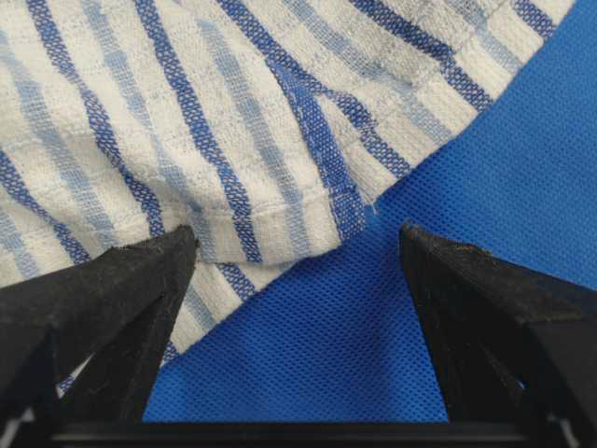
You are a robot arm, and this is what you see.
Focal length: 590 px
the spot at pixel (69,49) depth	0.165 meters
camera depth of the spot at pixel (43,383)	0.091 meters
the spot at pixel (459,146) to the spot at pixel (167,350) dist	0.107 meters
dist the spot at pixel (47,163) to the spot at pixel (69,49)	0.032 meters
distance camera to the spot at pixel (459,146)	0.173 meters
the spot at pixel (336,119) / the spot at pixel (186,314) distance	0.073 meters
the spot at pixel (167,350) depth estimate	0.182 meters
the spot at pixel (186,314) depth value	0.179 meters
